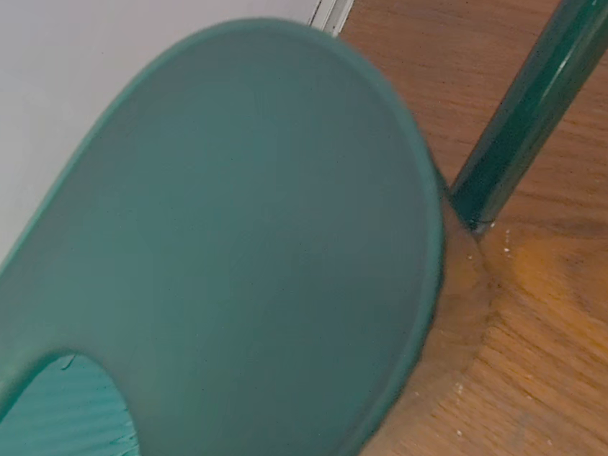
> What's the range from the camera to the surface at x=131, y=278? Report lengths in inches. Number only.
3.9
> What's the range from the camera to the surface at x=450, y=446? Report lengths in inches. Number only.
8.5
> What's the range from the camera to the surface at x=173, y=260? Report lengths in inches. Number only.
3.8
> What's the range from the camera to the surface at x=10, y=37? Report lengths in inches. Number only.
7.3
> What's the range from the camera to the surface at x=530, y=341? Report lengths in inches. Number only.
8.5
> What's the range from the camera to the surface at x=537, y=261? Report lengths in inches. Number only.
8.8
